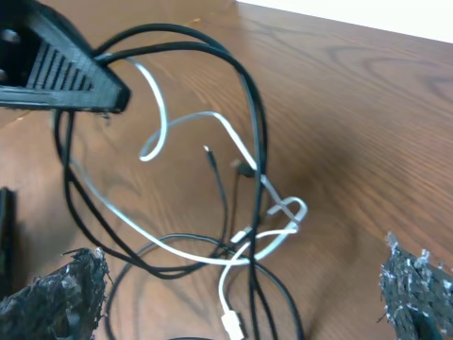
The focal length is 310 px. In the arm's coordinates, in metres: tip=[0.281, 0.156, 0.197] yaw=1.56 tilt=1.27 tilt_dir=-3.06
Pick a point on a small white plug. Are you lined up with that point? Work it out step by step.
Small white plug: pixel (231, 322)
Where the gripper would land, going straight down: below the image
Gap right in the image ~ -0.068 m
Gap up in the image ~ 0.067 m
Image right, in the arm's axes = (cos(yaw), sin(yaw)) = (cos(1.56), sin(1.56)) = (0.011, 1.000)
Image up, in the arm's axes = (-sin(yaw), cos(yaw)) = (-1.000, 0.011)
Move = gap right * image right + gap up * image up = -0.068 * (0.011, 1.000) + 0.067 * (-1.000, 0.011) = (-0.068, -0.067) m
New position = tip + move = (0.281, 0.156) + (-0.068, -0.067) = (0.213, 0.089) m
Distance to move = sqrt((-0.068)**2 + (-0.067)**2) = 0.095 m
Lined up (within 0.02 m)? 0.095 >= 0.02, so no
